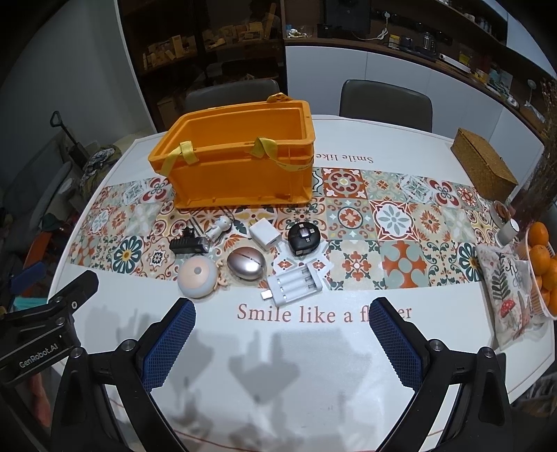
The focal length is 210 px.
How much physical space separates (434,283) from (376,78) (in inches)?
40.51

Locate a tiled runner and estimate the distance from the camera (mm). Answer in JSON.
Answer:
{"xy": [400, 222], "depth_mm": 380}

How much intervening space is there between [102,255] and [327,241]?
0.510 meters

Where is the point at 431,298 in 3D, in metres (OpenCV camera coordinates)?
(0.257, 0.102, 0.293)

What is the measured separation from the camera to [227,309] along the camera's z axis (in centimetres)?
31.3

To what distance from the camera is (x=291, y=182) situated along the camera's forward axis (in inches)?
14.64

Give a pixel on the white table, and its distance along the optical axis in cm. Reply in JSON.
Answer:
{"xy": [313, 347], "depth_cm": 27.5}

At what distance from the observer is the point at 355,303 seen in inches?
12.05

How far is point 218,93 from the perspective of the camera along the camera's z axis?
2.095 feet

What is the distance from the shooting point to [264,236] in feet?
1.161

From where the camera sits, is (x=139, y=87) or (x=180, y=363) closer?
(x=180, y=363)

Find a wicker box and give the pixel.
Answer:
(484, 170)

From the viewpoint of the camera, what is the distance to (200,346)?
280mm

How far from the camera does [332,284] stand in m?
0.326

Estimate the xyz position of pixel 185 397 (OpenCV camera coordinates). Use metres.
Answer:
(-0.145, 0.238, 0.234)

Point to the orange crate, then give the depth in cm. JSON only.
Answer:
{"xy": [240, 170], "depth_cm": 34.8}

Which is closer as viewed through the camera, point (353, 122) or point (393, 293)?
point (393, 293)

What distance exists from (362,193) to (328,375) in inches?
13.89

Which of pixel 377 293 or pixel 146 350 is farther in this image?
pixel 377 293

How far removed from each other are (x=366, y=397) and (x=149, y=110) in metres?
1.560

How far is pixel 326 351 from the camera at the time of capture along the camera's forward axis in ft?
0.888
